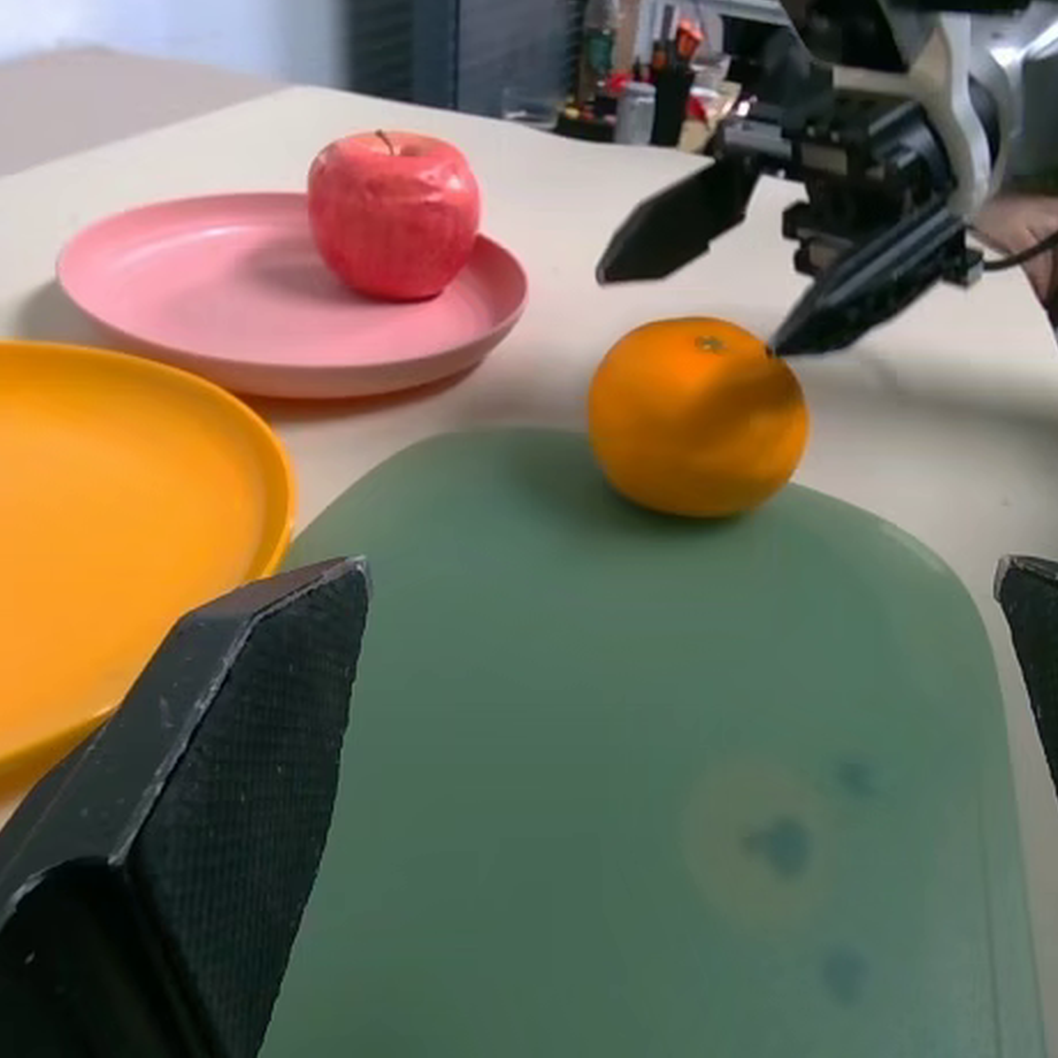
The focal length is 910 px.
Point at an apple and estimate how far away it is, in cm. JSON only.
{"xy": [389, 194], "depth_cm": 39.7}
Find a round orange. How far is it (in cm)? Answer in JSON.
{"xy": [698, 415], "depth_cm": 29.1}
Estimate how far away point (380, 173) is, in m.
0.395
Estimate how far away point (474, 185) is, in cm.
42.2
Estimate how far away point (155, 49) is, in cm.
88.3
